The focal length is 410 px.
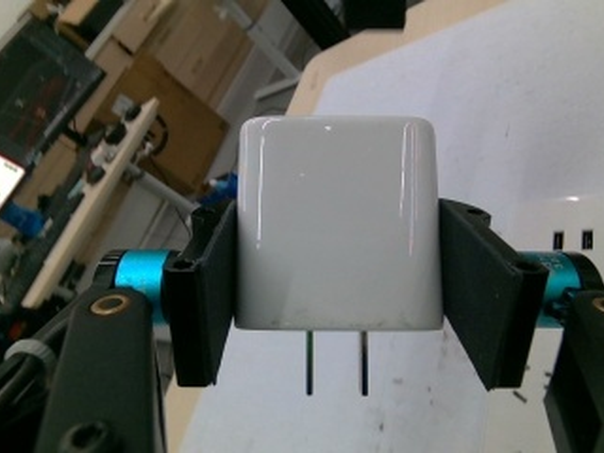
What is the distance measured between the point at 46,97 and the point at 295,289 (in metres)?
2.752

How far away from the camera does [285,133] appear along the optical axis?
0.282 ft

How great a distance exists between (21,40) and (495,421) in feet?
9.314

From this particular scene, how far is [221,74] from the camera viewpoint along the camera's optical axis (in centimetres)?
369.9

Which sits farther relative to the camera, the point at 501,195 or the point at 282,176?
the point at 501,195

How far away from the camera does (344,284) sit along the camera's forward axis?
8.3 cm

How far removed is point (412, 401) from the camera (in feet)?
0.879

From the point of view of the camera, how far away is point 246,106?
12.294 feet

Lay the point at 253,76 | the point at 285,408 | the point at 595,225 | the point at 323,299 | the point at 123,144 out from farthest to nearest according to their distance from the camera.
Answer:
the point at 253,76, the point at 123,144, the point at 285,408, the point at 595,225, the point at 323,299

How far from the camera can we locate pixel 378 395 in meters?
0.285

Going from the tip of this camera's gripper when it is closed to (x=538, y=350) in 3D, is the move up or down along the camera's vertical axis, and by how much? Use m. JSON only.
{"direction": "down", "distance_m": 0.057}

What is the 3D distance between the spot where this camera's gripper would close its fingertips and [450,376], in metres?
0.192

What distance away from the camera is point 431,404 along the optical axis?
259 millimetres

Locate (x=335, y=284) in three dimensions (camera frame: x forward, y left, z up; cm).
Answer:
(8.3, -0.7, -1.2)

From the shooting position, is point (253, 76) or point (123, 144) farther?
point (253, 76)

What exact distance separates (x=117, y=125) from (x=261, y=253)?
2.339 meters

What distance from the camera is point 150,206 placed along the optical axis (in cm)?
328.6

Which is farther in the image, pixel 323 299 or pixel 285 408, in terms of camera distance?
pixel 285 408

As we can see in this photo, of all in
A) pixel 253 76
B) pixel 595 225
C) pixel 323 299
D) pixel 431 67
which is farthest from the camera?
pixel 253 76

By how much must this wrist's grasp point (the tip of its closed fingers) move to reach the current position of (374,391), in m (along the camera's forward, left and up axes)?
(0.175, -0.042, -0.109)

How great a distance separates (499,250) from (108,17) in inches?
161.08

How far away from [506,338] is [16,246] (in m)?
2.714

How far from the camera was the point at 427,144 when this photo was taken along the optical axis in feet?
0.284

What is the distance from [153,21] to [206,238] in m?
3.818

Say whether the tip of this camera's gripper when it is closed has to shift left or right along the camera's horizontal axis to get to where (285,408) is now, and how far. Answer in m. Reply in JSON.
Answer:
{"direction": "left", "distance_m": 0.022}

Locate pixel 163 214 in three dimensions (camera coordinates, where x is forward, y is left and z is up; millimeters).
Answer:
(3257, 1104, 98)

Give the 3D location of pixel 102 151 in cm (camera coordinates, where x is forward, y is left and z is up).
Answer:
(217.1, 106.1, 39.7)
